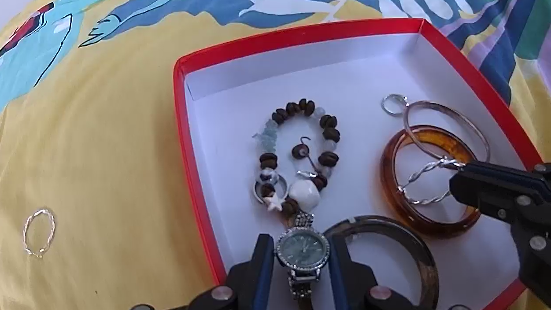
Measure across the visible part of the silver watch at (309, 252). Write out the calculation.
Actual size ≈ 2.2 cm
Endpoints: (281, 264), (329, 244)
Apparent size = √((329 - 281)² + (264 - 244)²) = 52 px
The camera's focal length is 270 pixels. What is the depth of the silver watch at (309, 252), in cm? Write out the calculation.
Distance from the camera = focal length × actual size / apparent size = 270 × 2.2 / 52 = 11.4 cm
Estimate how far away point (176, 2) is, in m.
0.253
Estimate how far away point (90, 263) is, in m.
0.120
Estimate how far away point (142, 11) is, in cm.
25.1
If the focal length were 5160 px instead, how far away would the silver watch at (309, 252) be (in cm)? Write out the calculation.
Distance from the camera = focal length × actual size / apparent size = 5160 × 2.2 / 52 = 218.3 cm
